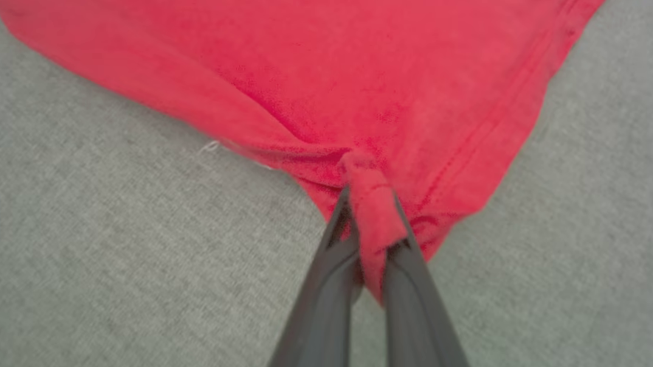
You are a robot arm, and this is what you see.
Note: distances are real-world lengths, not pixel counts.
### Give me the direct distance from the spot at (643, 37) to the spot at (460, 213).
16.8 cm

### Give me the direct distance from the spot at (417, 77) to the spot at (623, 203).
10.9 cm

### Give me the direct distance from the spot at (454, 40) to the spot at (130, 357).
18.5 cm

### Compare the depth of the spot at (130, 357) and the spot at (454, 40). Which is farther?
the spot at (454, 40)

